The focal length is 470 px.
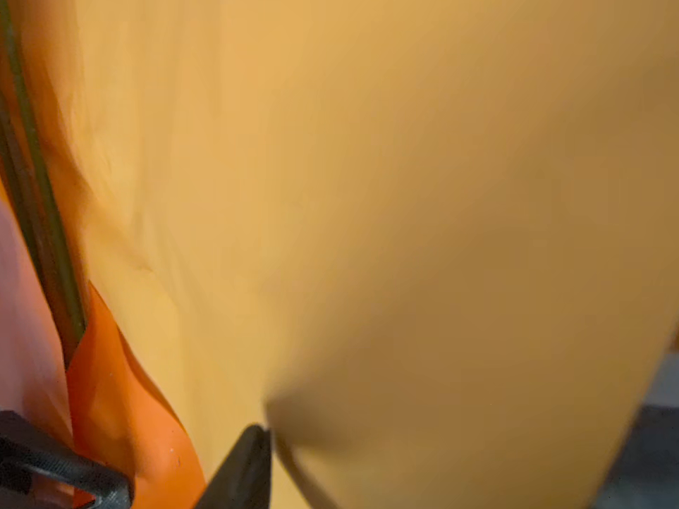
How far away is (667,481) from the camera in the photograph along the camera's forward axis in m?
0.077

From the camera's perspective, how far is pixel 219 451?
0.531ft

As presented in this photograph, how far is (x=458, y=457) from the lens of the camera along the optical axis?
0.286 ft

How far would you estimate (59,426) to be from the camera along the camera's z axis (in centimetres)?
24.3

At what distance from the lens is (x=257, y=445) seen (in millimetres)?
90

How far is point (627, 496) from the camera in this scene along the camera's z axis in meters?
0.082

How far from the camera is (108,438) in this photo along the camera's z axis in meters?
0.241

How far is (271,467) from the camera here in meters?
0.101

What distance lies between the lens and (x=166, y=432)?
0.655 ft
